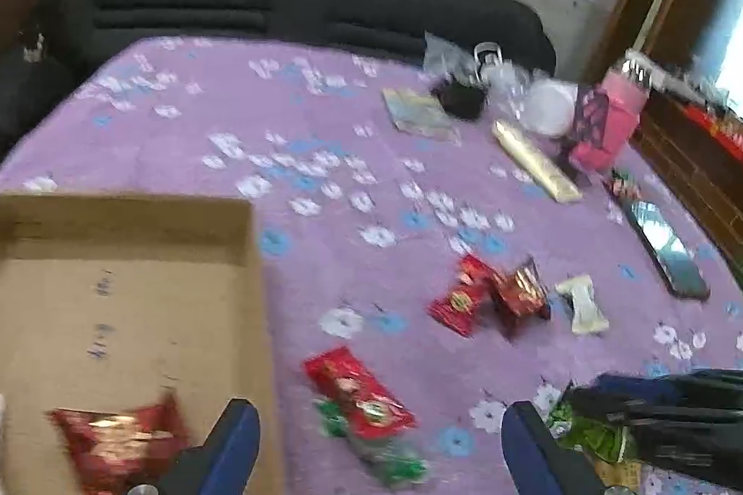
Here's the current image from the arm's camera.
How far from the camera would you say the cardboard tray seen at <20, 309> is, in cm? It's roughly 21.0 cm from the lens.
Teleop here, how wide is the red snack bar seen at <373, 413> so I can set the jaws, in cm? Just about 2.5 cm.
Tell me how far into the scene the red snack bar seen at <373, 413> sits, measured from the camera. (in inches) Looks like 8.6 in.
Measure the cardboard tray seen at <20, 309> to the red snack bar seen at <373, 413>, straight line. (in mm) ~228 mm
